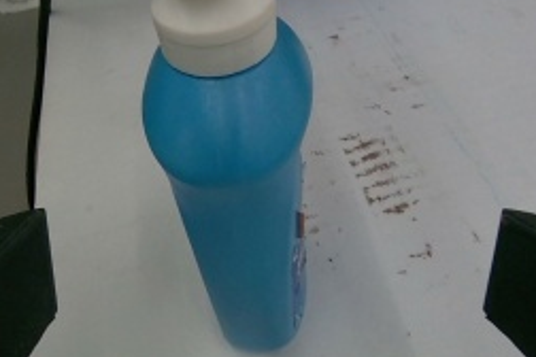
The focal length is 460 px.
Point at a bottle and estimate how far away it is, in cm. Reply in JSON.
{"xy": [228, 77], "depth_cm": 12.1}
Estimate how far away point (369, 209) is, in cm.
29.5
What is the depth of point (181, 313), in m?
0.269
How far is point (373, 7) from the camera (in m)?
0.417
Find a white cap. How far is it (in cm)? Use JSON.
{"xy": [213, 9], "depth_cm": 10.9}
